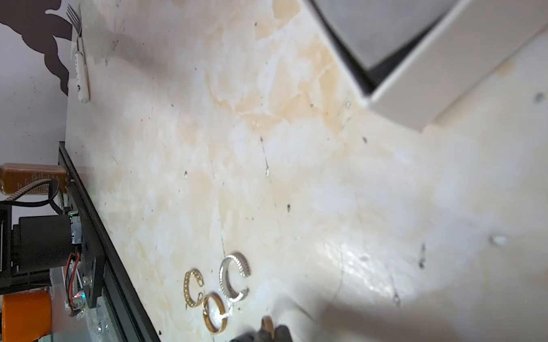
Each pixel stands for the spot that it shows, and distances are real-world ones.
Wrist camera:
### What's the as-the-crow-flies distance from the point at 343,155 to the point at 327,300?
49 mm

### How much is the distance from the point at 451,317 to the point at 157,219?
191 mm

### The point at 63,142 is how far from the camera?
582 mm

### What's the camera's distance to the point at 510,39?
57 mm

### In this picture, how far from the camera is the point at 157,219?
205 mm

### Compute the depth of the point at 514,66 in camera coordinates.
63 mm

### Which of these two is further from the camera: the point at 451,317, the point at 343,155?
The point at 343,155

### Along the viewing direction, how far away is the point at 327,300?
95 mm

